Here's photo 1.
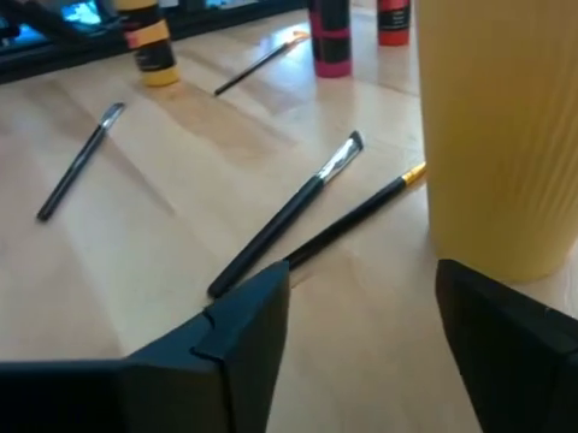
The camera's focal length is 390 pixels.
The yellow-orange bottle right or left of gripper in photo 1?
Left
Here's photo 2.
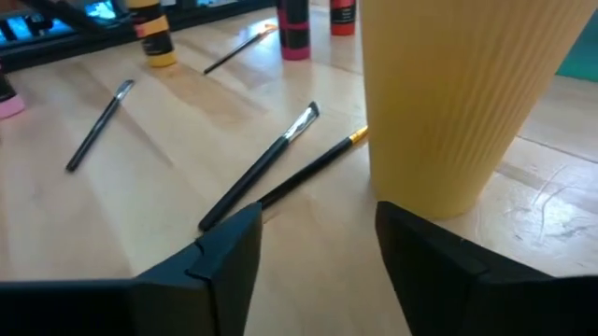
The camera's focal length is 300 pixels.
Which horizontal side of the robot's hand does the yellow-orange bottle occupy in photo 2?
Left
